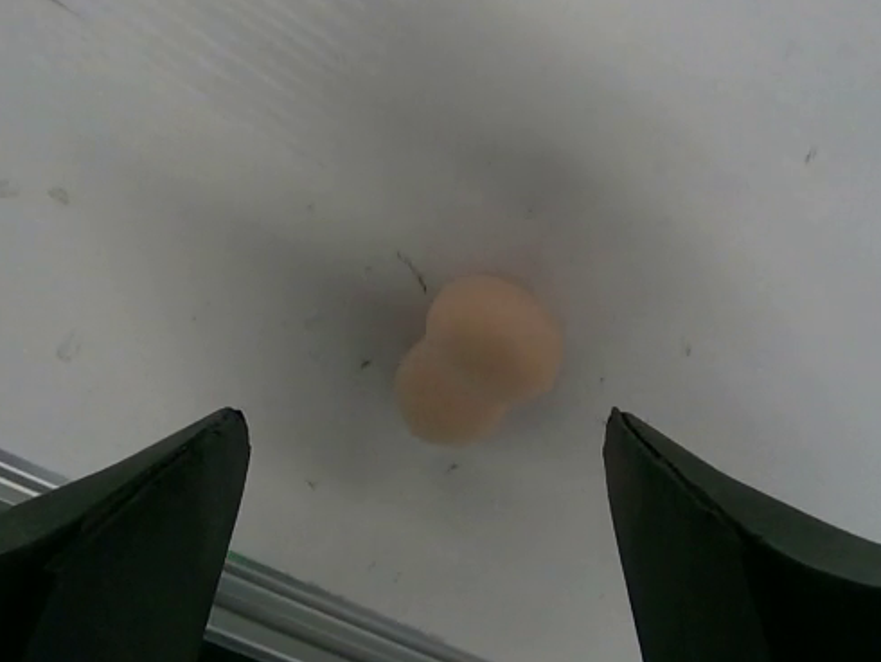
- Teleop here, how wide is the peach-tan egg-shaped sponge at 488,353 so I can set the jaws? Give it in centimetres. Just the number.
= 3.5
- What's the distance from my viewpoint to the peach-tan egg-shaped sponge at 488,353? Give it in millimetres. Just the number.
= 192
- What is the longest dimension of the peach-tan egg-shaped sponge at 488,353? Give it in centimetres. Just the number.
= 5.3
